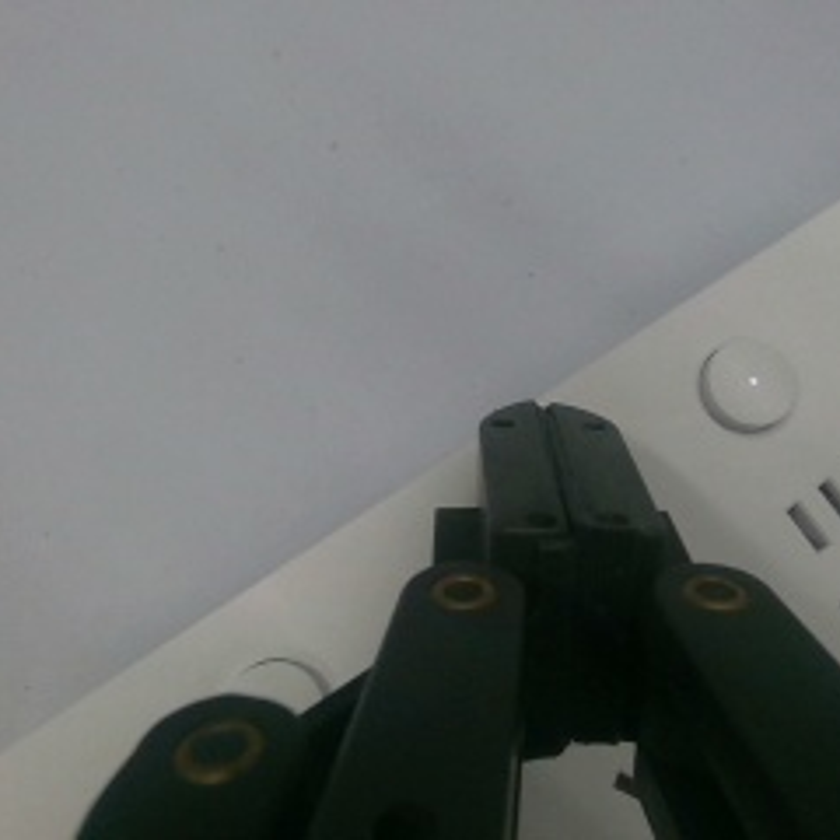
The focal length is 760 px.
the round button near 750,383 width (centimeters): 1.4
